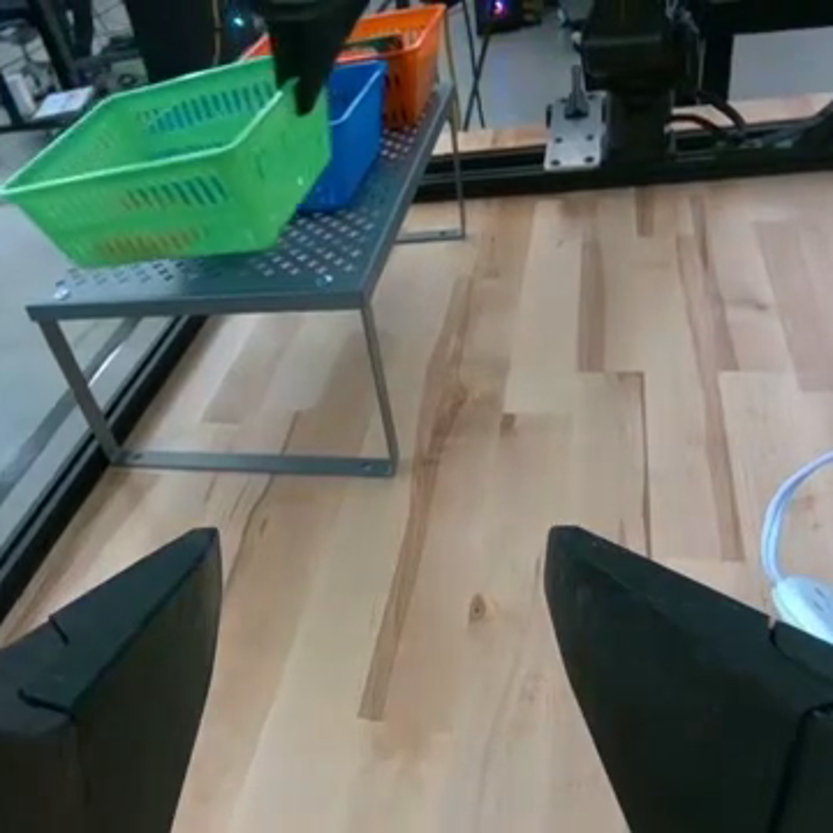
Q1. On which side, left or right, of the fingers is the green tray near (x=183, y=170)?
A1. left

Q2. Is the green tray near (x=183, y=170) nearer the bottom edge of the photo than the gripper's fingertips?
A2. no

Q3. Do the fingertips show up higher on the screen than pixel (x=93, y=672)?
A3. yes

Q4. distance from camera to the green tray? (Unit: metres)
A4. 0.343

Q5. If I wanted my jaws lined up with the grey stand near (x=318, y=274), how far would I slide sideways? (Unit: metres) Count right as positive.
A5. -0.013

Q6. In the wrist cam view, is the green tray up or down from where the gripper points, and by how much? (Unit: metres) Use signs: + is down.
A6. -0.047

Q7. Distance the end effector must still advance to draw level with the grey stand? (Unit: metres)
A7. 0.313

